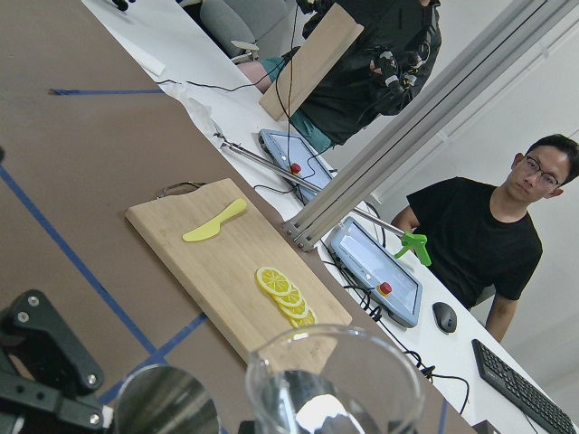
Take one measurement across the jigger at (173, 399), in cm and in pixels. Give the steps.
True size ≈ 4.4 cm
Endpoints: (117, 399), (212, 399)
Size in the image = 212 - 117 = 95 px
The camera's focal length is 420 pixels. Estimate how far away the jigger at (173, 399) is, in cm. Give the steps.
Depth = focal length × true size / size in the image = 420 × 4.4 / 95 = 19.5 cm
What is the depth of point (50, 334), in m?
0.208
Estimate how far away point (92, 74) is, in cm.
71.9
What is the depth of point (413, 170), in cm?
256.7
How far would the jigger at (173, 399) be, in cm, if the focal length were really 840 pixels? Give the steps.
Depth = focal length × true size / size in the image = 840 × 4.4 / 95 = 38.9 cm
